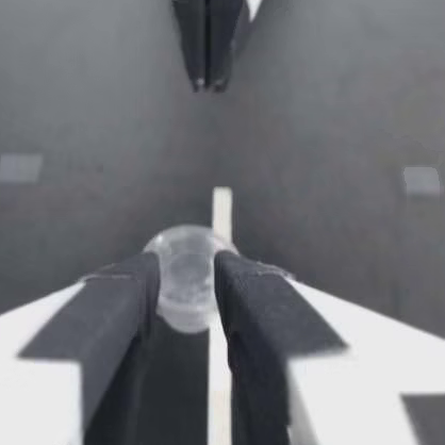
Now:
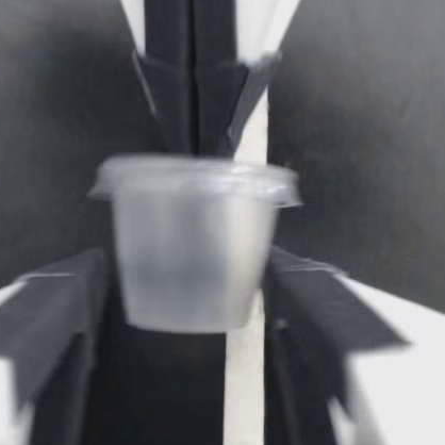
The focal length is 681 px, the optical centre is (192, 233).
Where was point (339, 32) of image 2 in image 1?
[268, 186]
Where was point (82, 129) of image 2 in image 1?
[132, 235]
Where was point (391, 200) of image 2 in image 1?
[297, 266]
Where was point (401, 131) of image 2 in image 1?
[302, 233]
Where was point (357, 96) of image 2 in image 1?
[278, 217]
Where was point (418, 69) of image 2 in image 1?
[311, 203]
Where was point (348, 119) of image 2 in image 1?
[274, 228]
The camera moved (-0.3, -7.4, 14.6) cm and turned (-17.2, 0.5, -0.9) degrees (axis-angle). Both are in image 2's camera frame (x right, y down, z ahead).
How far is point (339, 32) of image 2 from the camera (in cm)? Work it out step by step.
Match in image 1: (268, 186)
Lens distortion: small
Without the rotation = (268, 186) rotated by (17.2, -0.5, 0.9) degrees = (269, -29)
Disparity in x = 269 - 339 = -70 px
Pixels from centre = 269 - 192 = 77 px
Depth = (focal length × move right - pixels from centre × move ahead) / disparity = (681 × (-0.3) - 77 × 14.6) / (-70) = (-204.3 - 1124.2) / (-70) = -1328.5 / (-70) = 19.0 cm
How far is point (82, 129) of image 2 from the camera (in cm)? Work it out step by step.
Match in image 1: (132, 235)
Lens distortion: small
Without the rotation = (132, 235) rotated by (17.2, -0.5, 0.9) degrees = (125, 23)
Disparity in y = 23 - 129 = -106 px
Pixels from centre = 23 - 233 = -210 px
Depth = (focal length × move down - pixels from centre × move ahead) / disparity = (681 × (-7.4) - (-210) × 14.6) / (-106) = (-5039.4 - (-3066)) / (-106) = -1973.4 / (-106) = 18.6 cm
